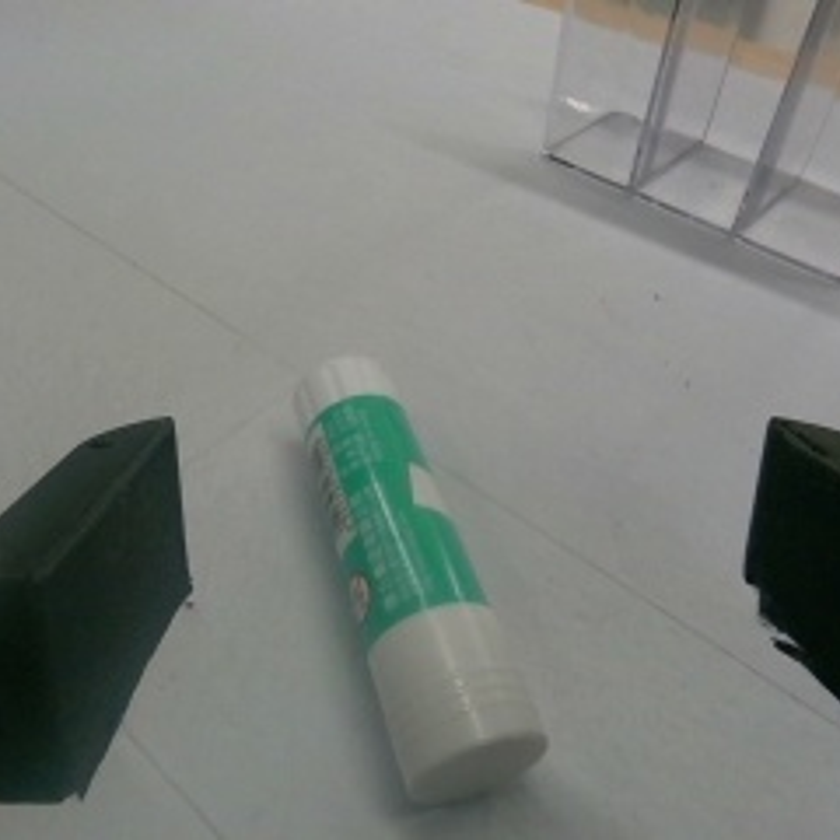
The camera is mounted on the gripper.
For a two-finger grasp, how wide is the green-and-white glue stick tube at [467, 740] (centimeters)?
Approx. 2.3 centimeters
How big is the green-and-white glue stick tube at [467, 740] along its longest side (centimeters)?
Approx. 9.9 centimeters
